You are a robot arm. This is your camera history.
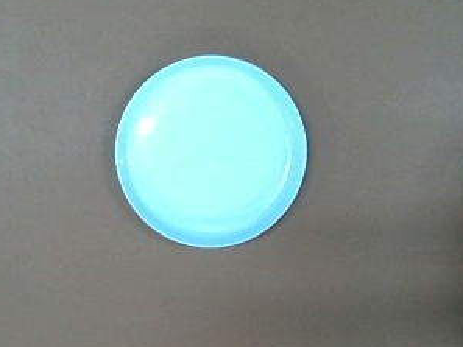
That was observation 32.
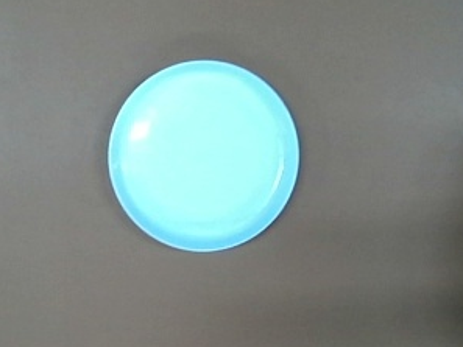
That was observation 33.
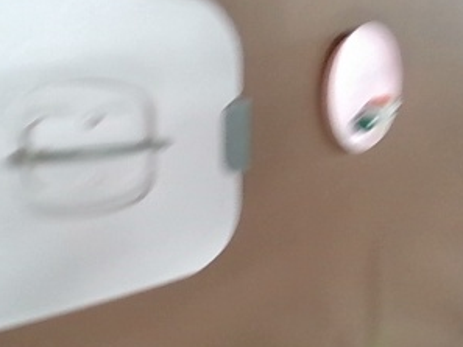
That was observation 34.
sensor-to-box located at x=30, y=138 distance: 40.7 cm
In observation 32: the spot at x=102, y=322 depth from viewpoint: 60.7 cm
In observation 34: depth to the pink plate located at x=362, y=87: 95.2 cm
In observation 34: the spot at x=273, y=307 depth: 87.3 cm
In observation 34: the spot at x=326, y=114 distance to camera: 91.3 cm
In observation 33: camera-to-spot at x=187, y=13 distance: 61.0 cm
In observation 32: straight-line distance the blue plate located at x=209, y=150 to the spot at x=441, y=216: 24.6 cm
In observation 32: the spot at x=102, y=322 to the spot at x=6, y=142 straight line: 20.7 cm
